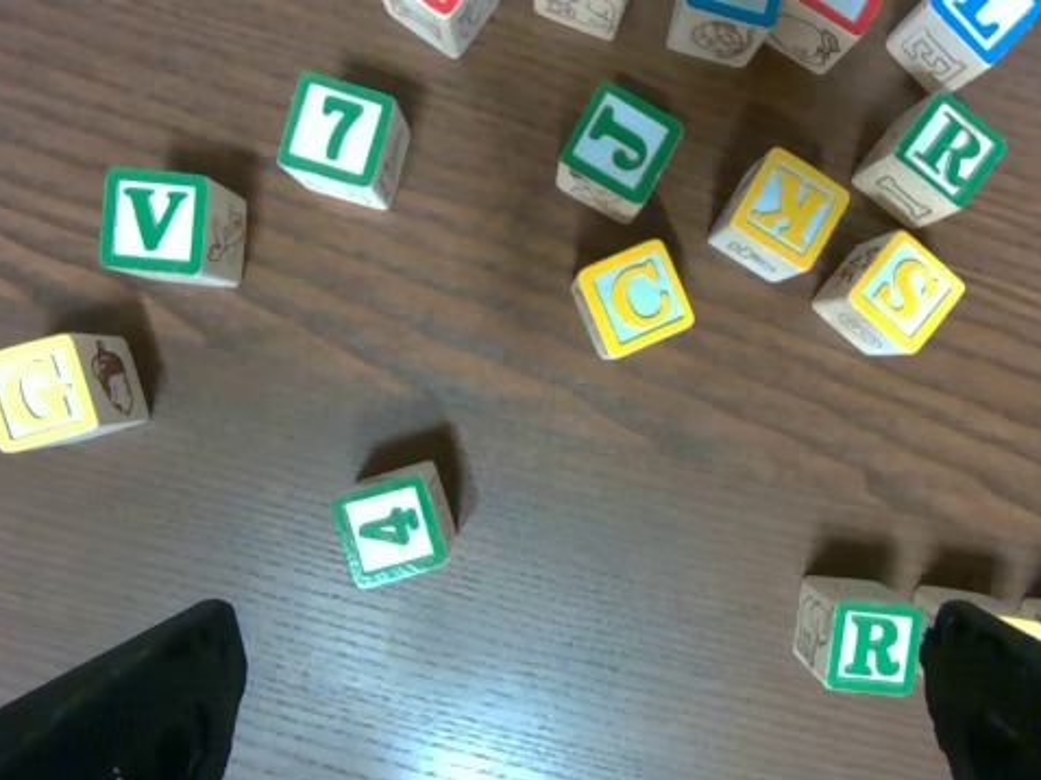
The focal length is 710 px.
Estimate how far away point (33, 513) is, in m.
0.240
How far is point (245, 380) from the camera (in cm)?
24.4
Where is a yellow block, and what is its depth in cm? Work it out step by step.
Pixel: (33, 384)
Edge pixels: (22, 344), (49, 443)
Size in pixels = √((49 − 22)² + (443 − 344)²) = 103 px
Physical size ≈ 3.0 cm
Depth = focal length × physical size / size in pixels = 710 × 3.0 / 103 = 20.7 cm
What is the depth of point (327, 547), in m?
0.248
